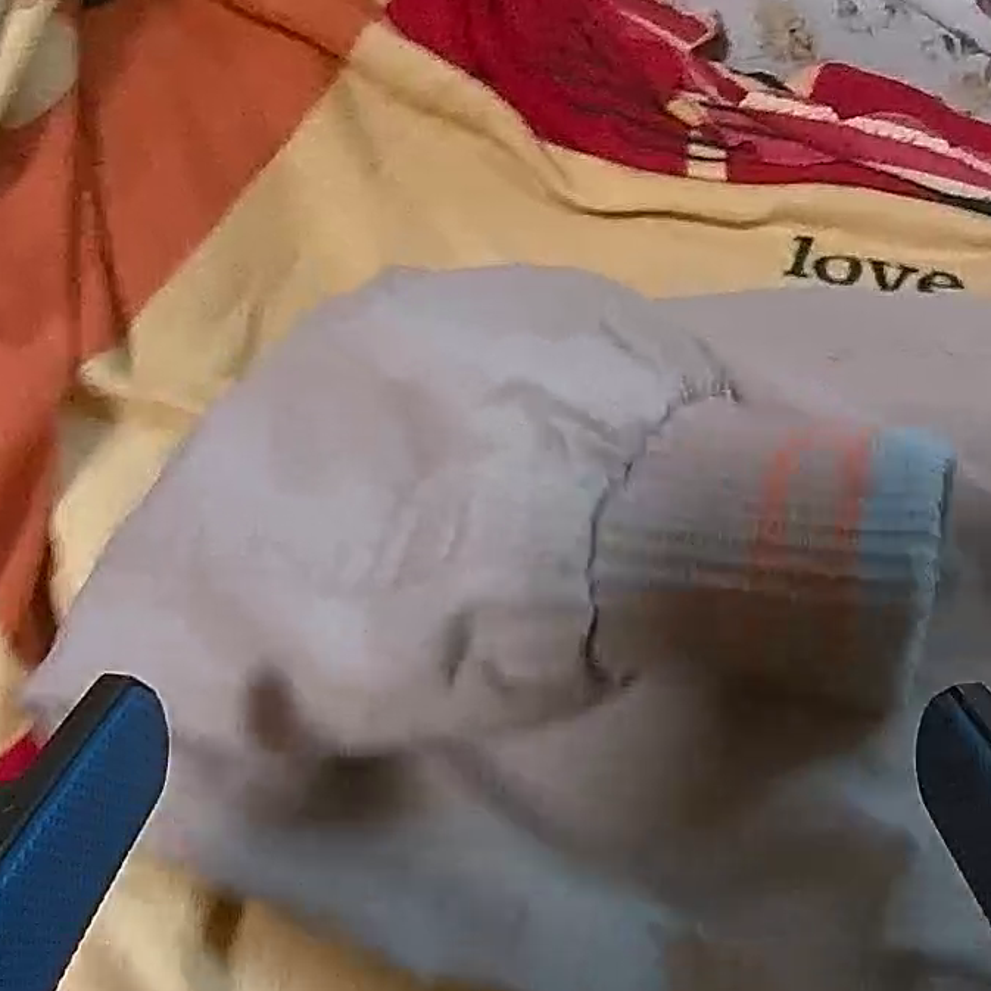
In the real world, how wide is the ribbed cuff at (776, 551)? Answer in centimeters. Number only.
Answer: 4.8
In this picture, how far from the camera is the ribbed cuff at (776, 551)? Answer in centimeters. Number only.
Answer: 11.9
